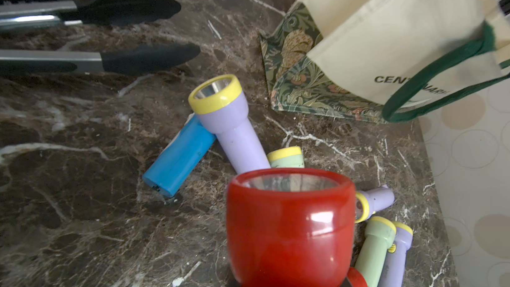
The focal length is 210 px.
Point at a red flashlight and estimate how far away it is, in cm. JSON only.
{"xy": [290, 208], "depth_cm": 5.7}
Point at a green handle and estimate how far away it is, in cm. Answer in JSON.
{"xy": [480, 46], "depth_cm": 17.8}
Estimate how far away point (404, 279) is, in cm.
40.8
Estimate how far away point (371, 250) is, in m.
0.327
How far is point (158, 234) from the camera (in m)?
0.194
